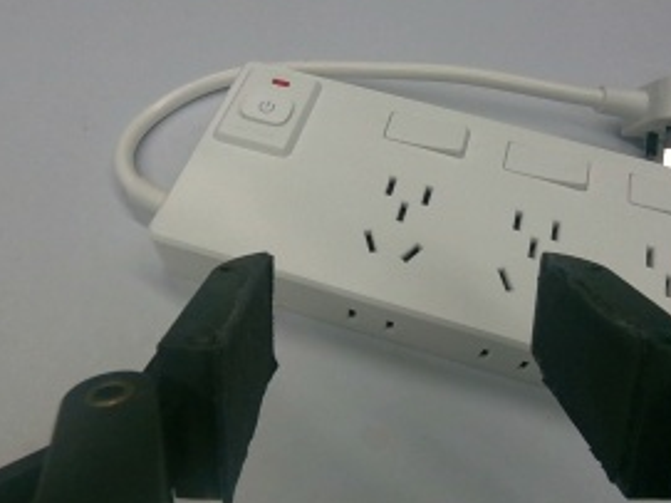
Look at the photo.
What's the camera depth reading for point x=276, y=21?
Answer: 264 millimeters
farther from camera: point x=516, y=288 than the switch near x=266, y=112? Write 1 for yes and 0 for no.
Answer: 0
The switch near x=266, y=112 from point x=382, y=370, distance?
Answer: 101 millimeters
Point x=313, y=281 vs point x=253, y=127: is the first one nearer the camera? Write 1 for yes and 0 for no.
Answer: 1
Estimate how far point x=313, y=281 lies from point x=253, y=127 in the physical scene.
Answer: 64 millimeters
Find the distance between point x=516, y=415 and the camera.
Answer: 171 millimeters
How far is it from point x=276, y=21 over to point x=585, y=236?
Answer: 178 millimeters
